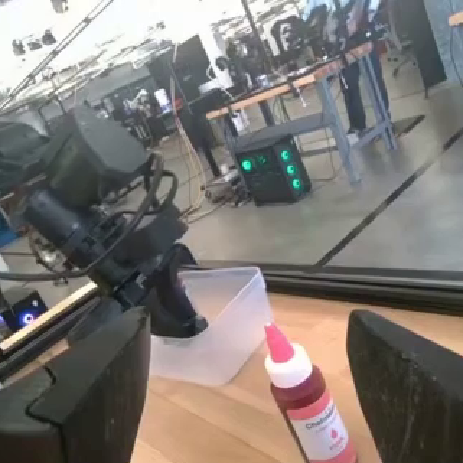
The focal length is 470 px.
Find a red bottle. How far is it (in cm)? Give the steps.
Location: (300, 394)
Edges: (282, 412), (326, 391)
Apparent size = √((326 - 282)² + (412 - 391)²) = 49 px
True size ≈ 3.2 cm
Depth = focal length · true size / apparent size = 470 · 3.2 / 49 = 30.7 cm
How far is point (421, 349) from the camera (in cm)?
8.3
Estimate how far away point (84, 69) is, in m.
4.597
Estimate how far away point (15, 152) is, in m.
0.430
